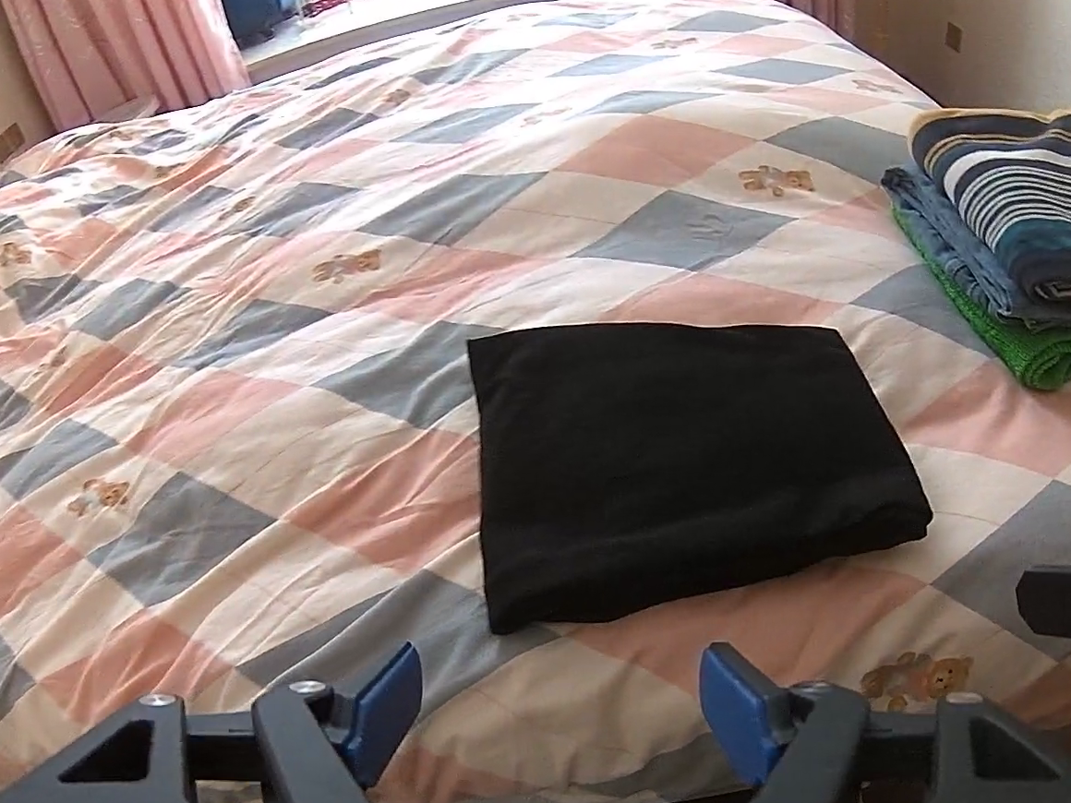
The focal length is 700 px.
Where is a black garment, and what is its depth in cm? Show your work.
Pixel: (654, 464)
Edges: (482, 485), (896, 433)
Size in pixels = sqrt((896 - 482)^2 + (485 - 433)^2) = 417 px
Actual size: about 28.7 cm
Distance = focal length * actual size / size in pixels = 700 * 28.7 / 417 = 48.2 cm
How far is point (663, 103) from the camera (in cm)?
74.9
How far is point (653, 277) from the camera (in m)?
0.606
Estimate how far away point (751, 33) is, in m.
0.975
